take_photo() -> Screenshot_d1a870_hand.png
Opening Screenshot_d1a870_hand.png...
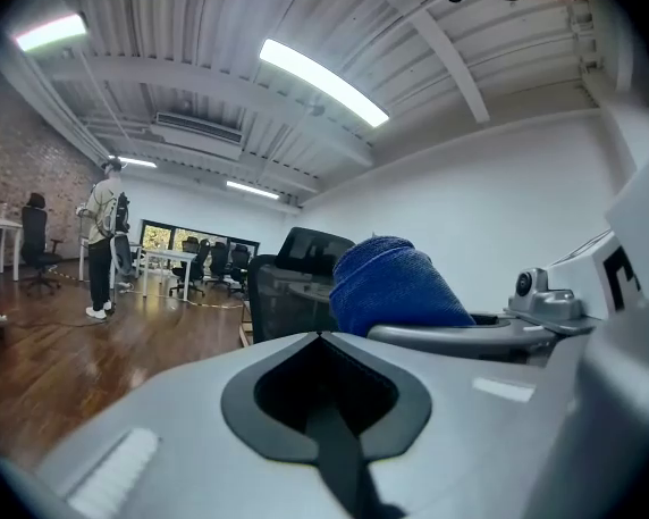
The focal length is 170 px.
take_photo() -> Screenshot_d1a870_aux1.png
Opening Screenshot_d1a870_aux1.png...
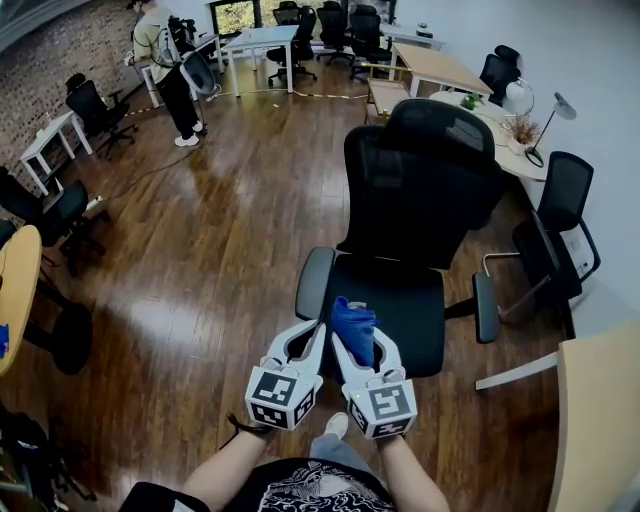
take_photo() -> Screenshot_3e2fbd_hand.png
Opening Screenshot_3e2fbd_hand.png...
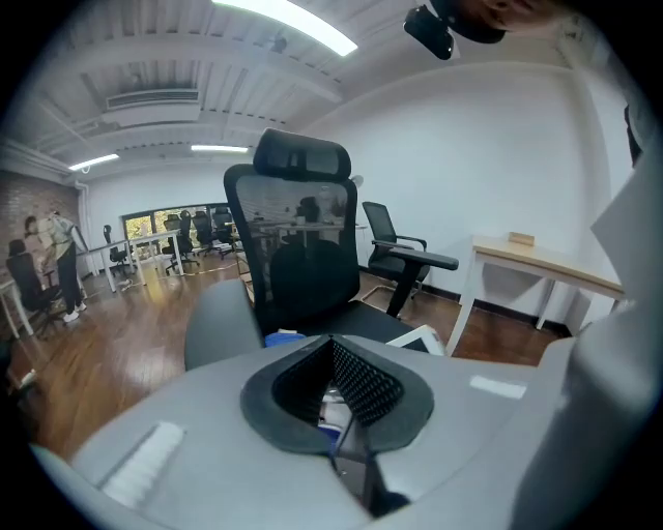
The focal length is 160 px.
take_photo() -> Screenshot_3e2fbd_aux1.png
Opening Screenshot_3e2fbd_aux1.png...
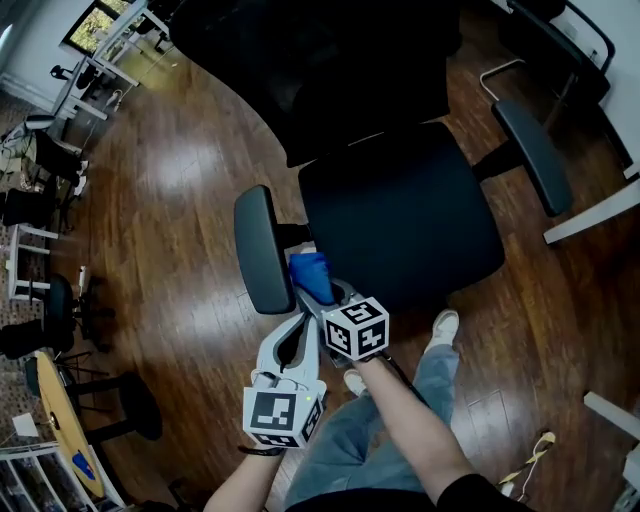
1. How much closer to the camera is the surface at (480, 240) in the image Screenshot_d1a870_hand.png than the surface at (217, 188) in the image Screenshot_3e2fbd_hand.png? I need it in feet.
7 feet
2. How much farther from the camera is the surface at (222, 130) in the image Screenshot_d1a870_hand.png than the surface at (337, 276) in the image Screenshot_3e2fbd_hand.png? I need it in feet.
4 feet
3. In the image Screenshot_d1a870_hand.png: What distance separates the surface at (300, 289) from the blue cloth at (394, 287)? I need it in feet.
approx. 2 feet
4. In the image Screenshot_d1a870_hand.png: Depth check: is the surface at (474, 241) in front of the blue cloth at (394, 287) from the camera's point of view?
no
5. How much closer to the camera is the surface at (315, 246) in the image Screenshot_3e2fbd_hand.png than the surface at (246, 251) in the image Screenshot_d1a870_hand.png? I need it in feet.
11 feet
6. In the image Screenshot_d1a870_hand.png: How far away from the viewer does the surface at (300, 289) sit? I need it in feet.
approx. 2 feet
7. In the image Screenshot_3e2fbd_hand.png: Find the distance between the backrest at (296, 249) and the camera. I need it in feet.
approx. 2 feet
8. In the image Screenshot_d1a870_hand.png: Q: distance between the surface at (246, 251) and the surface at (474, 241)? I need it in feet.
approx. 14 feet
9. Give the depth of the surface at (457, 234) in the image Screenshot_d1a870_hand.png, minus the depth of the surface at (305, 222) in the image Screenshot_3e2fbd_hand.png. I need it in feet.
3 feet
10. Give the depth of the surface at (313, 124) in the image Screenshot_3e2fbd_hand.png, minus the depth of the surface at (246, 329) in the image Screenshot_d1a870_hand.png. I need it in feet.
2 feet
